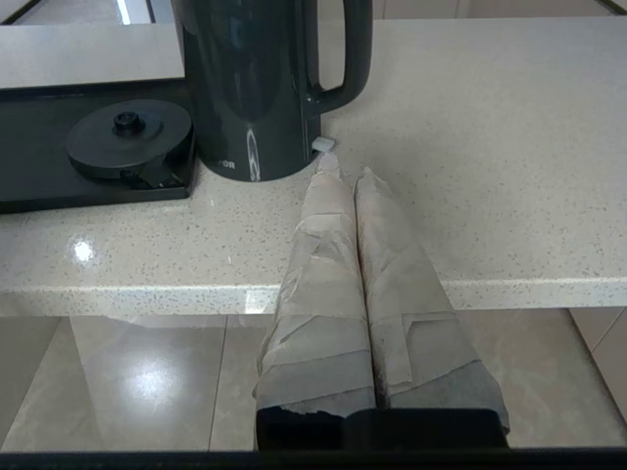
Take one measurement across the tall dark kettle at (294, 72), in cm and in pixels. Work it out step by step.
True size ≈ 16.6 cm
Opposite edges: (185, 72), (368, 72)
Apparent size = 368 - 185 = 183 px
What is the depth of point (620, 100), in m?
0.582
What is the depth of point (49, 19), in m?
3.256
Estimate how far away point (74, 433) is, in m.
1.157
